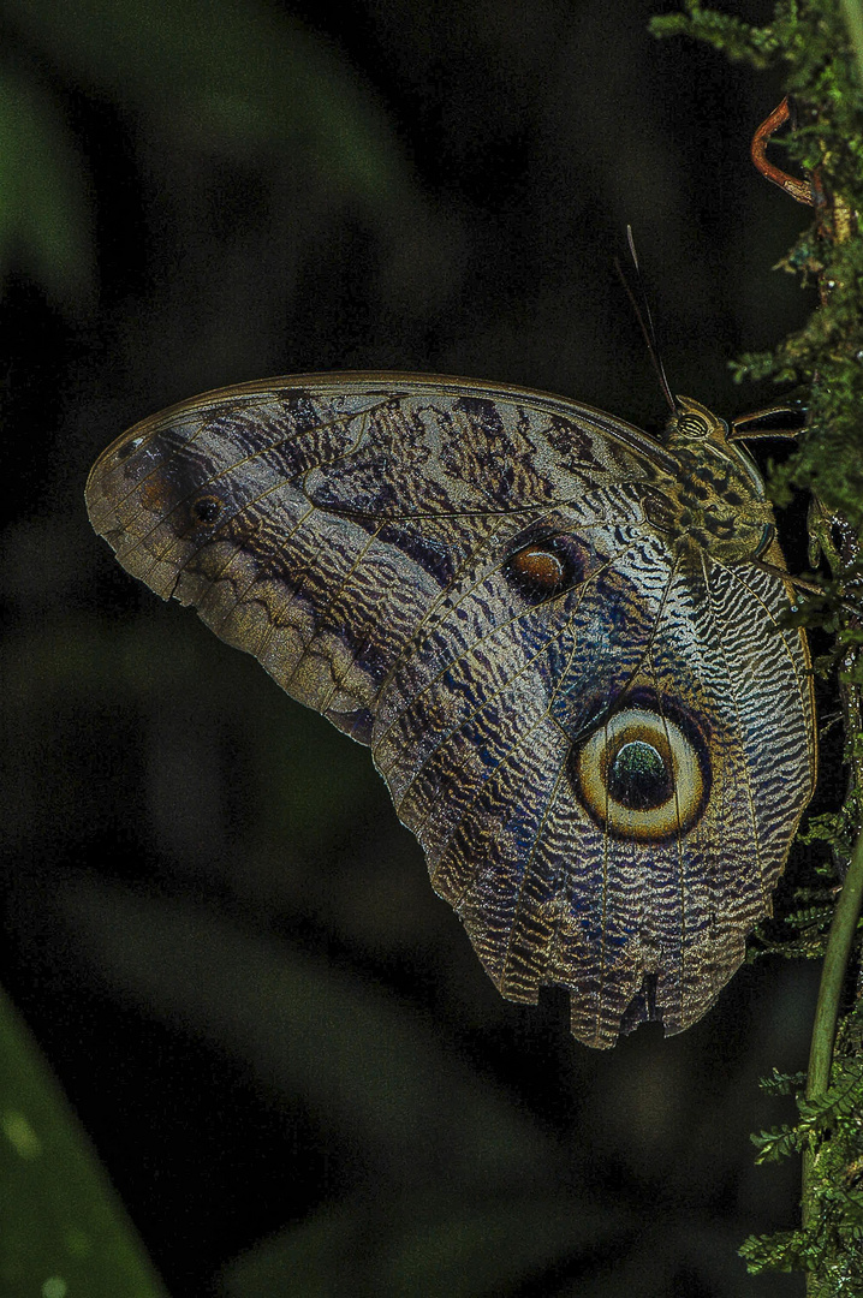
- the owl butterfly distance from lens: 15.1cm.
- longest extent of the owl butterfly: 8.9cm.
